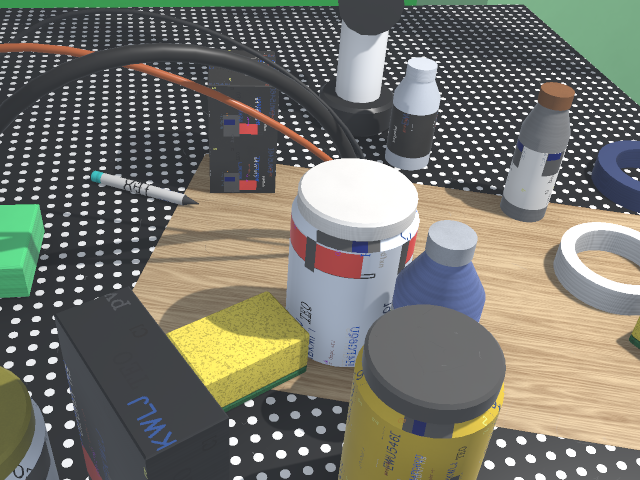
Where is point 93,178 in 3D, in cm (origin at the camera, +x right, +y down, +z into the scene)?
(-22.1, -6.0, 70.9)

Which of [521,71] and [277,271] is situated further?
[521,71]

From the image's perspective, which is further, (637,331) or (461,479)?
(637,331)

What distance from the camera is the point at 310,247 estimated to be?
0.486 meters

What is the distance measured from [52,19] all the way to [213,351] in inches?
10.81

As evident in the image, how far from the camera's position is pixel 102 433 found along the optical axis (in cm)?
32.7

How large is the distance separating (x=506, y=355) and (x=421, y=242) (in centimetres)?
14.8

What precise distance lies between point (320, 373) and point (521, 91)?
56.4 centimetres

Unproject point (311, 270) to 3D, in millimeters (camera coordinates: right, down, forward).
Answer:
(-6, 21, 496)

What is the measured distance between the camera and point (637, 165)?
0.811 m

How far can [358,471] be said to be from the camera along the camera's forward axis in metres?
0.409

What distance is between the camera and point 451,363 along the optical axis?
375 millimetres

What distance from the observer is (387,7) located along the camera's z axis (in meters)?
0.736

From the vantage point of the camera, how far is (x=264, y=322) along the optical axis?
523 millimetres

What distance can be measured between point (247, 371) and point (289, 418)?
46 millimetres

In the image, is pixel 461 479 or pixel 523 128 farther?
pixel 523 128

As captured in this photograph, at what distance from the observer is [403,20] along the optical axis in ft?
3.653
